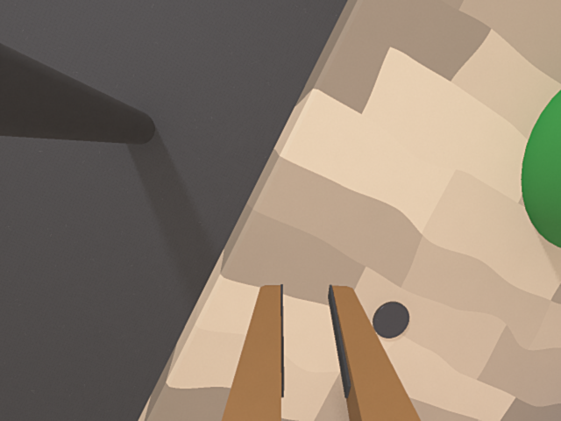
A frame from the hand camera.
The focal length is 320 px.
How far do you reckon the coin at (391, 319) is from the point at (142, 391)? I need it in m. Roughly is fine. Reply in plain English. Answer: The 3D distance between the coin at (391, 319) and the point at (142, 391) comes to 1.12 meters.
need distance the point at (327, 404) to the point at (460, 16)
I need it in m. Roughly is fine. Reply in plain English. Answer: The straight-line distance between the point at (327, 404) and the point at (460, 16) is 0.21 meters.
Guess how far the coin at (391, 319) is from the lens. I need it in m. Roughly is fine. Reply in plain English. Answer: Along the camera's viewing axis, the coin at (391, 319) is 0.17 meters out.
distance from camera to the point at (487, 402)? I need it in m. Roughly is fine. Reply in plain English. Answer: The point at (487, 402) sits 0.19 meters from the camera.
